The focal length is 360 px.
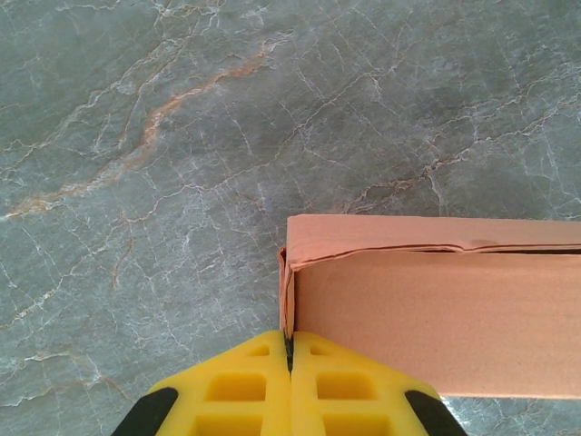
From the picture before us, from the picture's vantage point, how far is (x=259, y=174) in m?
0.199

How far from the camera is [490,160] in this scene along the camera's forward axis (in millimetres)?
202

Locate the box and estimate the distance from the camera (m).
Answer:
(436, 318), 0.113 m

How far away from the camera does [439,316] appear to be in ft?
0.372

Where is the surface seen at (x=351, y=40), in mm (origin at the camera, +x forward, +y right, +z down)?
(199, 37, -100)

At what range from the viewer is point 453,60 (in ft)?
0.659

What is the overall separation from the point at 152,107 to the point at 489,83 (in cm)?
19.1

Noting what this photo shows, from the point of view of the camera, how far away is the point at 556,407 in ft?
0.669

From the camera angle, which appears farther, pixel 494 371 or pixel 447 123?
pixel 447 123

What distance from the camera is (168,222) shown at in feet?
0.649

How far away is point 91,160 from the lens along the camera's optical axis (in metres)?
0.196

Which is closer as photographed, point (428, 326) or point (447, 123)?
point (428, 326)

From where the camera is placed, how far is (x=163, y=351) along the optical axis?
0.651ft

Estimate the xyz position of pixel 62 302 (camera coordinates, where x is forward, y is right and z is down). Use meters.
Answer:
(0.197, -0.124, 0.047)

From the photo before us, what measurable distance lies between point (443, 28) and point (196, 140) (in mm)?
153

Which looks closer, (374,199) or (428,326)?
(428,326)

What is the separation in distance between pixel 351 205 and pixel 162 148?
0.362 ft

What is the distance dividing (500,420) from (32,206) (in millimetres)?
291
